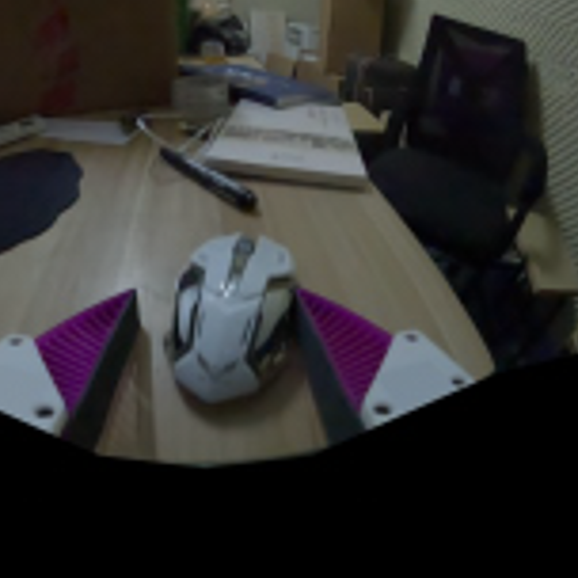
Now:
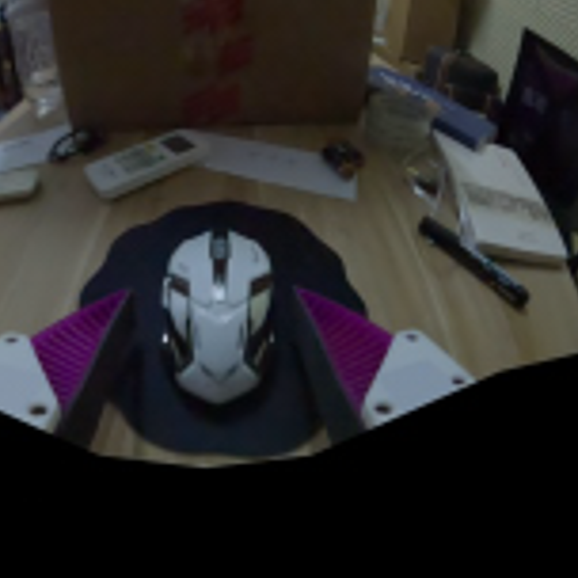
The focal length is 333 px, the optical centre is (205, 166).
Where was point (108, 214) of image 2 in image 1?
out of view
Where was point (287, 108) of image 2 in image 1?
[111, 96]
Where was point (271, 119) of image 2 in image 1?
[102, 106]
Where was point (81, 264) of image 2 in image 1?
out of view
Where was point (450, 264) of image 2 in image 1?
[175, 177]
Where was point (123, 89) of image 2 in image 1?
[4, 92]
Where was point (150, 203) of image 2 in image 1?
out of view
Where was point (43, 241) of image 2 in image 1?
out of view
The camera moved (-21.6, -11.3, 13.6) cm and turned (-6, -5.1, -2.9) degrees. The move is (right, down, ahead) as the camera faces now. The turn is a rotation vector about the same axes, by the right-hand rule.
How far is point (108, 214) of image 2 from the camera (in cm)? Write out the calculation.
In image 1: out of view, so can't triangulate
Depth ≈ 30.2 cm
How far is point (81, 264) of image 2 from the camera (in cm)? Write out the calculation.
In image 1: out of view, so can't triangulate
Depth ≈ 25.1 cm
